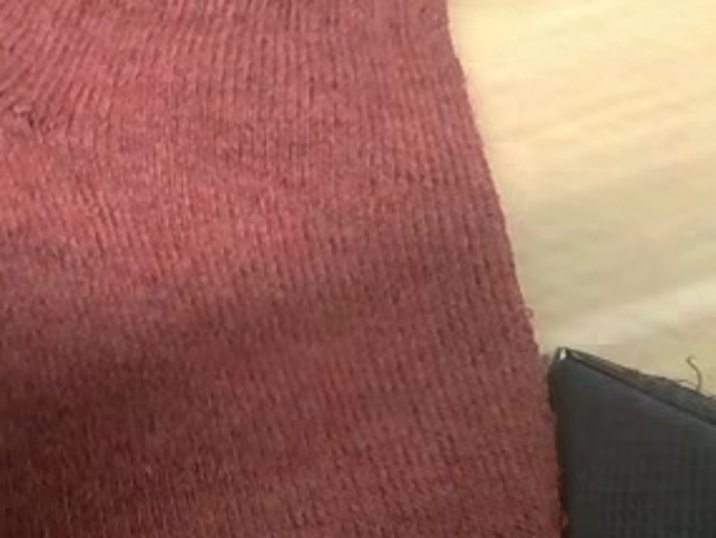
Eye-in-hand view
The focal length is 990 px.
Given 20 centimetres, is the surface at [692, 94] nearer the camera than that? Yes
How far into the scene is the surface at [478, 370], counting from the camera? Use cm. 10.7 centimetres
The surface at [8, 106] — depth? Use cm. 10.8 centimetres
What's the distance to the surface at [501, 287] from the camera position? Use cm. 11.3 centimetres
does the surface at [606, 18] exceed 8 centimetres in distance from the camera Yes
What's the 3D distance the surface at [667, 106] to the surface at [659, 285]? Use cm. 2.7 centimetres
